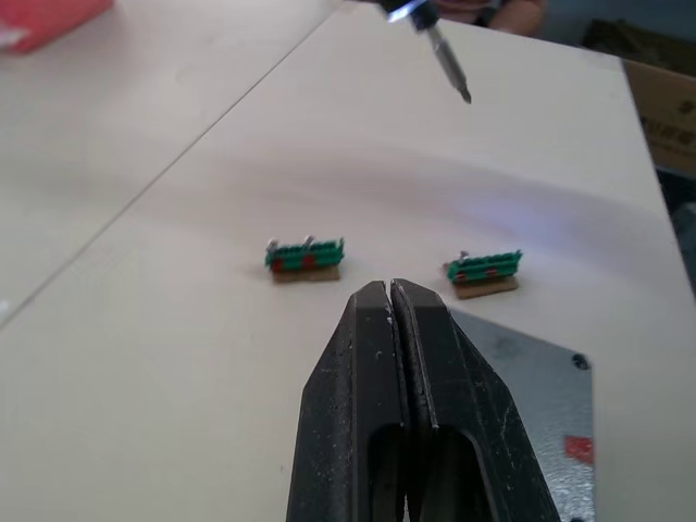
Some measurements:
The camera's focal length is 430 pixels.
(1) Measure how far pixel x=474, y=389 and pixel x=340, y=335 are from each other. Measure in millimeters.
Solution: 24 millimeters
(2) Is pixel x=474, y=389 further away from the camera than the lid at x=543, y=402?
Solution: No
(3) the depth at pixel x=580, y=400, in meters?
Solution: 0.168 meters
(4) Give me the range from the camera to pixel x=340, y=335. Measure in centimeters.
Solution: 7.5 centimeters
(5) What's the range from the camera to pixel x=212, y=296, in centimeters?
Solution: 24.5 centimeters
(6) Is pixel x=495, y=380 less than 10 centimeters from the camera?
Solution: Yes
